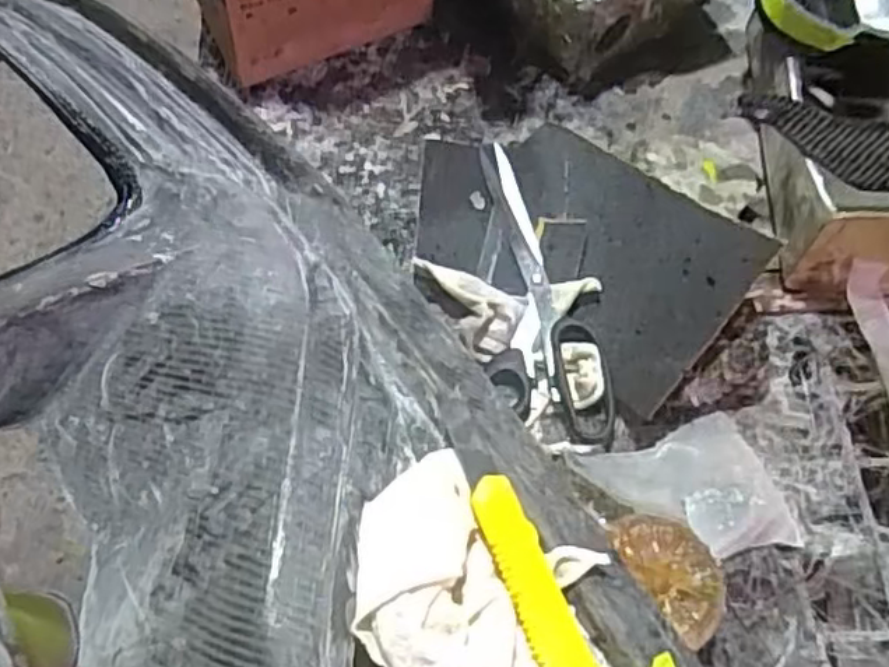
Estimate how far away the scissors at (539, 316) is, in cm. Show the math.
Opposite edges: (480, 154), (613, 436)
Real span across the line of sight: about 23.2 cm
Span in pixels = sqrt((613 - 480)^2 + (436 - 154)^2) = 312 px
Focal length: about 850 px
Depth = focal length * real span / span in pixels = 850 * 23.2 / 312 = 63.2 cm
